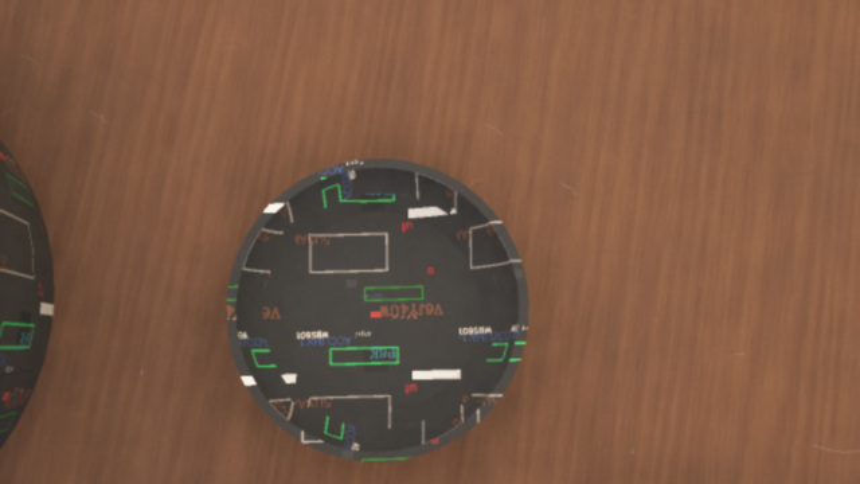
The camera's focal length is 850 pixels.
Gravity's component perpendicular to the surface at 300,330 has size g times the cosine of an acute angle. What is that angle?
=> around 0 deg
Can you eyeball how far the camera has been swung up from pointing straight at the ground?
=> around 8 deg
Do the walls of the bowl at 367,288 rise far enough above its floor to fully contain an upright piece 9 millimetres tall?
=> yep
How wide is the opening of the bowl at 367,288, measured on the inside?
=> around 87 millimetres
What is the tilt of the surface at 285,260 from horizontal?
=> around 43 deg
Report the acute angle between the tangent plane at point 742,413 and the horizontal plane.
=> around 0 deg
